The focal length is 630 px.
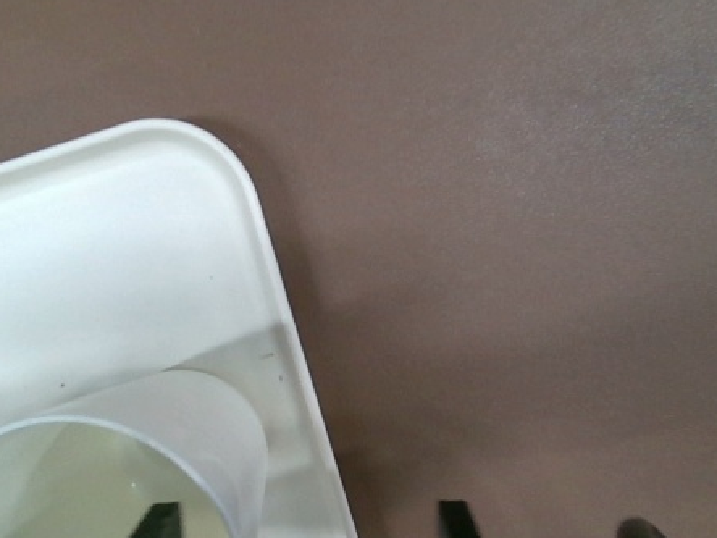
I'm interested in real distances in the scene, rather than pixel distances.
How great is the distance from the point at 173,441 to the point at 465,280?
111 millimetres

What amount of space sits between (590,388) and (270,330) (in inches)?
4.34

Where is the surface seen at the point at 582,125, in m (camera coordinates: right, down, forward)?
(0.072, -0.046, 0.205)

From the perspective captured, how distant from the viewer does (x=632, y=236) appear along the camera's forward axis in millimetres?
207

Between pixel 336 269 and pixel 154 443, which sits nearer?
pixel 154 443

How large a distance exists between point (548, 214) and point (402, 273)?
2.03 inches

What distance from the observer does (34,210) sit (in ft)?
0.69

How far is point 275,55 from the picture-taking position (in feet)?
0.68

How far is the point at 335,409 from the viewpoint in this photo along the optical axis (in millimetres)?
216

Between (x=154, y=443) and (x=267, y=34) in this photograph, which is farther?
(x=267, y=34)

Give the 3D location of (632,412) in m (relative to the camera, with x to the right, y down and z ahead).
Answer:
(0.093, 0.049, 0.211)

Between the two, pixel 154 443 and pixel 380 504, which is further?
pixel 380 504

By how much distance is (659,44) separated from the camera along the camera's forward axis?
0.20 m

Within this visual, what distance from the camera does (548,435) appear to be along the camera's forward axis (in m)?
0.21

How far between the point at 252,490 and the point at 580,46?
17.0cm

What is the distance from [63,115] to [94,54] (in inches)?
0.91

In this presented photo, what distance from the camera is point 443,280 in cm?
21.1

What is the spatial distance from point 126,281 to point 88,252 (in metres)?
0.02

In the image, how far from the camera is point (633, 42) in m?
0.20

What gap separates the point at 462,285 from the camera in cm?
21.1

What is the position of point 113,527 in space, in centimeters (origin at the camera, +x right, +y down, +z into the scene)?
(-8.4, 8.8, 20.7)
